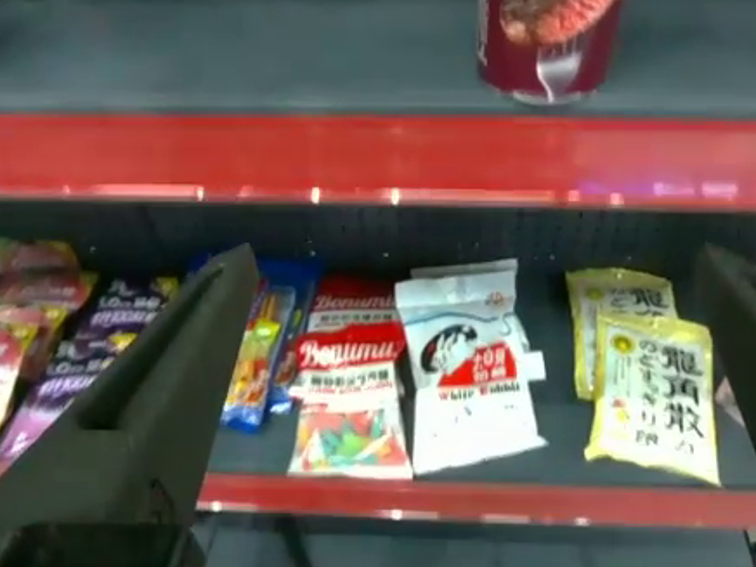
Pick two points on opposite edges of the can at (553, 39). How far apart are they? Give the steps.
Actual size ≈ 6.3 cm
Edges: (477, 39), (614, 39)
Size in pixels = 614 - 477 = 137 px
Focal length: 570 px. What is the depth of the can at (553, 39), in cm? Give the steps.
Depth = focal length × actual size / size in pixels = 570 × 6.3 / 137 = 26.2 cm
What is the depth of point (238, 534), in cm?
93.7
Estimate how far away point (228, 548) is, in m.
0.92
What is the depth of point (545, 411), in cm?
62.7
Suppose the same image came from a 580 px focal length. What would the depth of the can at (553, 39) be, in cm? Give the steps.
Depth = focal length × actual size / size in pixels = 580 × 6.3 / 137 = 26.7 cm
